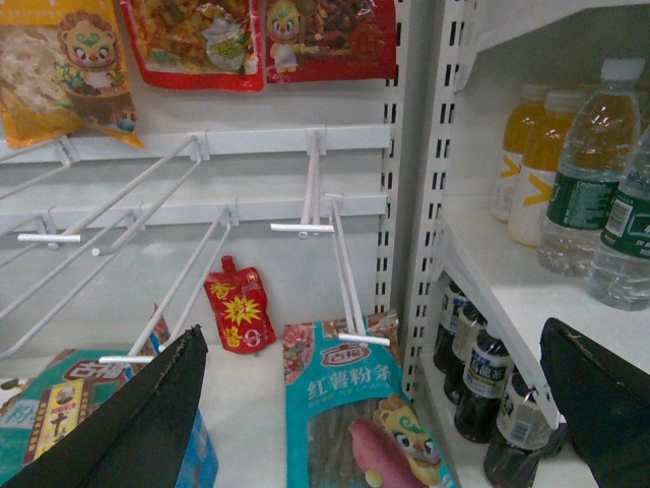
How much left-right adjustment before the fingers are lined up with the green label near (579, 205)? Use a full sentence. The left/right displacement of the green label near (579, 205) relative to the tool tip is 24.0 cm to the right.
